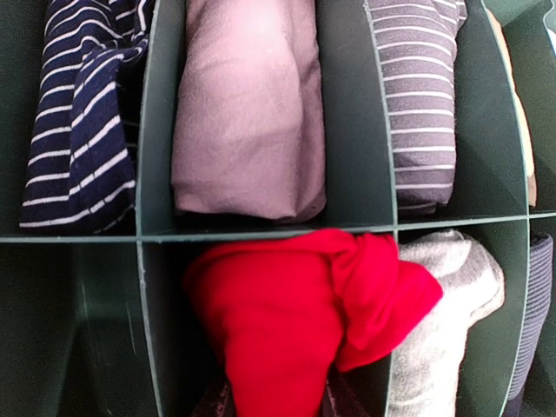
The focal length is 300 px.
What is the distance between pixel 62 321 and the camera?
0.106 meters

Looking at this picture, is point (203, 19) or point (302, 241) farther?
point (203, 19)

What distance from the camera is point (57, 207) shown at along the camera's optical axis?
0.067m

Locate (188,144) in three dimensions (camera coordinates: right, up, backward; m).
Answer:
(-0.025, 0.019, -0.085)

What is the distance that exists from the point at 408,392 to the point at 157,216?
0.097m

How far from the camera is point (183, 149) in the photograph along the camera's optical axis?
8.6 cm

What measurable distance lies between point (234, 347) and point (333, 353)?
23mm

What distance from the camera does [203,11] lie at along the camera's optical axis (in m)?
0.087

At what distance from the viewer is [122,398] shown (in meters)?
0.119

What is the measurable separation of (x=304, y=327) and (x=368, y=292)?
0.016m

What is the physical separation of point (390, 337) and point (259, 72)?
82 mm

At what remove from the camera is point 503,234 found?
8.9cm

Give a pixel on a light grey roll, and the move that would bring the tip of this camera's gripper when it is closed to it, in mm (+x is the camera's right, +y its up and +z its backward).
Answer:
[443,322], offset (52, 18, 14)

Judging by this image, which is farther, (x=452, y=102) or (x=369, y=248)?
(x=452, y=102)

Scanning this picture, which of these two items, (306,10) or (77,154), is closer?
(77,154)

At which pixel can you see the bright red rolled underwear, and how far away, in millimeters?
[287, 313], 64 millimeters

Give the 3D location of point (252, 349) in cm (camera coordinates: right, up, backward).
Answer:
(-0.4, -3.1, -6.2)

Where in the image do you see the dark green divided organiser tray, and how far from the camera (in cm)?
(347,130), 9.2 cm

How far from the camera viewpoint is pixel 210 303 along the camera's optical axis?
6.9 centimetres

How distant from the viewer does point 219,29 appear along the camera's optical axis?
82 millimetres

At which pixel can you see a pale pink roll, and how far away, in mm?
(248, 112), 85 mm
